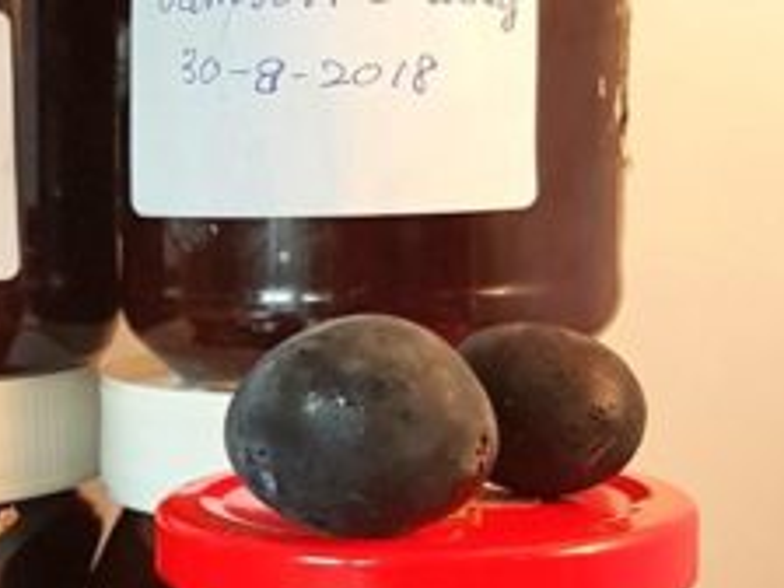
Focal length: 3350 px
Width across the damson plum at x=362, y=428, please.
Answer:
2.6 centimeters.
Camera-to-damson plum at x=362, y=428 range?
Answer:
40.4 centimeters.
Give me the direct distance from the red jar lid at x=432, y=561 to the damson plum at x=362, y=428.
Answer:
1.9 centimeters.
